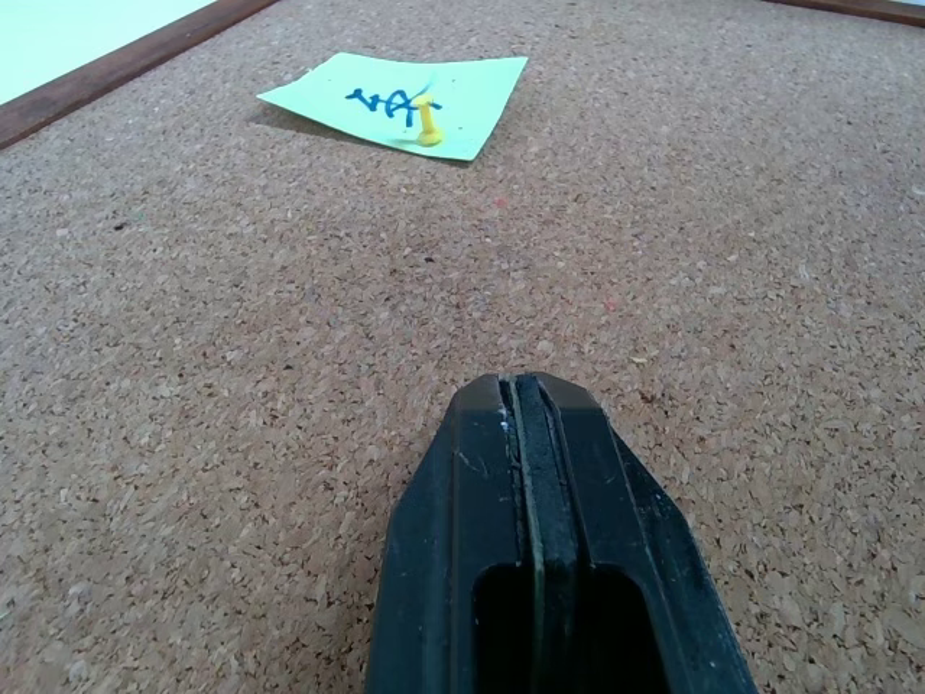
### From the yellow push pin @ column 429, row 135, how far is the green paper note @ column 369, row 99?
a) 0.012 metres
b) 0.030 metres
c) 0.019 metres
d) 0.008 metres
b) 0.030 metres

